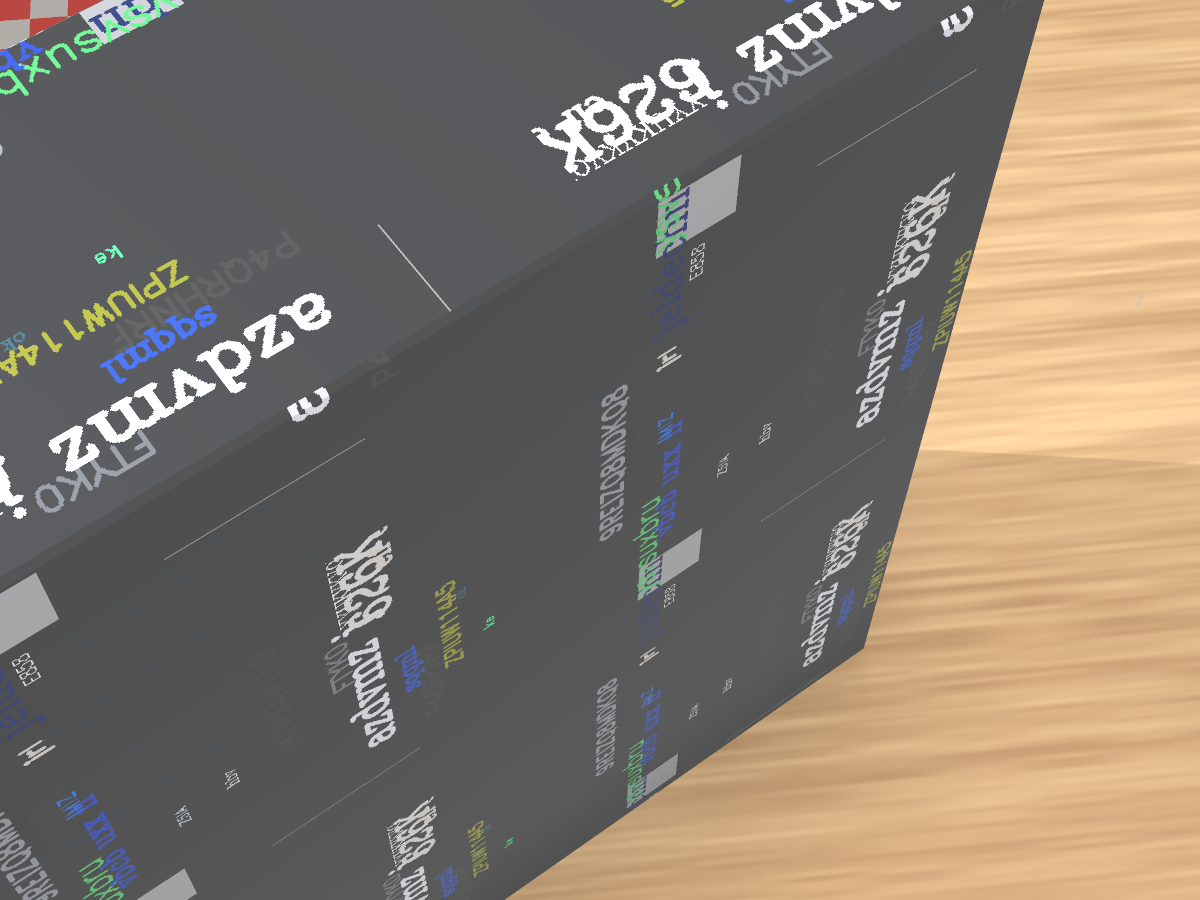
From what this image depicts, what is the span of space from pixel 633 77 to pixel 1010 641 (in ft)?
0.674

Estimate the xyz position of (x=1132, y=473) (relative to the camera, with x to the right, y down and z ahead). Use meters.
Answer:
(0.108, 0.005, 0.423)

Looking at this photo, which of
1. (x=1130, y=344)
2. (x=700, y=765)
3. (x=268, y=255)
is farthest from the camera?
(x=1130, y=344)

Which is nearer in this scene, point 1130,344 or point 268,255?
point 268,255

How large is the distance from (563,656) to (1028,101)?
0.225m

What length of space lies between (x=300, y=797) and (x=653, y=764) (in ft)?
0.339

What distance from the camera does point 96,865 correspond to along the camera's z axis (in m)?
0.258

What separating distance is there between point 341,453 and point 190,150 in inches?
1.46

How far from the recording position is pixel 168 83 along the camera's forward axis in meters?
0.229

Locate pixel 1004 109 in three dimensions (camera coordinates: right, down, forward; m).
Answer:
(0.051, -0.043, 0.261)

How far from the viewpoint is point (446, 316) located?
0.703ft

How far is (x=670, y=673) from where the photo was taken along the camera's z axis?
0.341m

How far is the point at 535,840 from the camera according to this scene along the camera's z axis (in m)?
0.362

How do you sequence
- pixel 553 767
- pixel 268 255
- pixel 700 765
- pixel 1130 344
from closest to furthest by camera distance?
pixel 268 255 < pixel 553 767 < pixel 700 765 < pixel 1130 344

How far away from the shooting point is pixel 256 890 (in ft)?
0.975

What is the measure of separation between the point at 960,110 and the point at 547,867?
180 mm

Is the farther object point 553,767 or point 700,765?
point 700,765

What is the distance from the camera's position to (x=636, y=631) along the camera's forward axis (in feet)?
1.038

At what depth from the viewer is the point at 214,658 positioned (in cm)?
23.7

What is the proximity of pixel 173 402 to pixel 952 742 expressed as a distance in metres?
0.223

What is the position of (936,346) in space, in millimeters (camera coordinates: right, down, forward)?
(50, -15, 307)

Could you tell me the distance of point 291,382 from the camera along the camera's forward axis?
0.210 m
